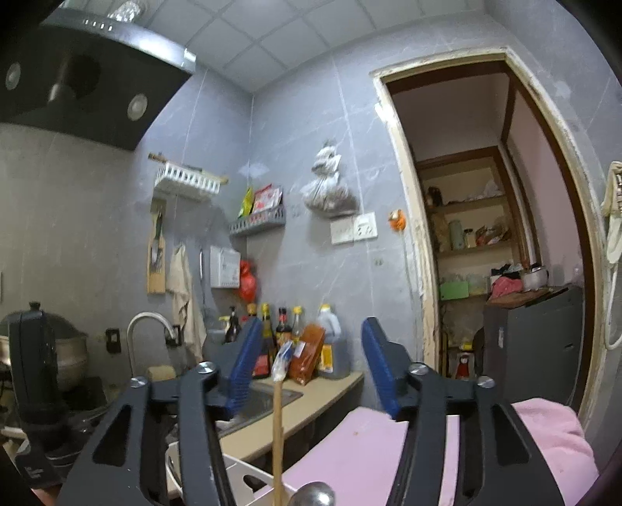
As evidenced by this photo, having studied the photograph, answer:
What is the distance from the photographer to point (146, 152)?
27.93 inches

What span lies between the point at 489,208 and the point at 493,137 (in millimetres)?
673

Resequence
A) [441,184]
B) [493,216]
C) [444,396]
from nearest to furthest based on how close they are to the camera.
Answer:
1. [444,396]
2. [493,216]
3. [441,184]

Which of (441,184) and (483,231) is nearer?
(483,231)

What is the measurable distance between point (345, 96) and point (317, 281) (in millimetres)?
836

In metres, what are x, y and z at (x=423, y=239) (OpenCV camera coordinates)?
(0.373, -0.065, 0.713)

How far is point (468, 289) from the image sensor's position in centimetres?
156.5

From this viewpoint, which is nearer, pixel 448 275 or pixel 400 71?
pixel 400 71

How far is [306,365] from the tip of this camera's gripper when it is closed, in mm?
661

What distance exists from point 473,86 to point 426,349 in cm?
176.0

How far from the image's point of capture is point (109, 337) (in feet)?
1.653

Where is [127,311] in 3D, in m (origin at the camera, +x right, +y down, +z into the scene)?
(-0.596, 0.171, 0.607)

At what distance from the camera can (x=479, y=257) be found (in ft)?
5.302

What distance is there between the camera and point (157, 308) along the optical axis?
0.705 m

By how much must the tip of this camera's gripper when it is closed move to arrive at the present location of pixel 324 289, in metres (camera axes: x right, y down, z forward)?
(0.056, 0.072, 0.747)

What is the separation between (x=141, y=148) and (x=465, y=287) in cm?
213.1

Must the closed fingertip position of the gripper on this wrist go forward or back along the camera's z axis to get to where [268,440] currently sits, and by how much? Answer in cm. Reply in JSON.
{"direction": "forward", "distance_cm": 24.1}

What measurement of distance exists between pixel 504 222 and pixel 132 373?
2.466 metres

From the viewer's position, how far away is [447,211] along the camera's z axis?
1.793 meters

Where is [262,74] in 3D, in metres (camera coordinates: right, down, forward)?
(-0.284, -1.143, 1.134)

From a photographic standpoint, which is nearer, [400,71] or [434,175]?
[400,71]

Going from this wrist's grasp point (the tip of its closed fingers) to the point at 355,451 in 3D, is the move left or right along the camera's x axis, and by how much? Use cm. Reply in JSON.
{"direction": "right", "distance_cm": 8.0}

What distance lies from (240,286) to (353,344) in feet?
1.700

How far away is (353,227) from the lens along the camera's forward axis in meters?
0.828

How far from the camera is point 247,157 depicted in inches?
47.09

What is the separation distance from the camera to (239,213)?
102.0 cm

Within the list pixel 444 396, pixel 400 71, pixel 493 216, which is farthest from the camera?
pixel 493 216
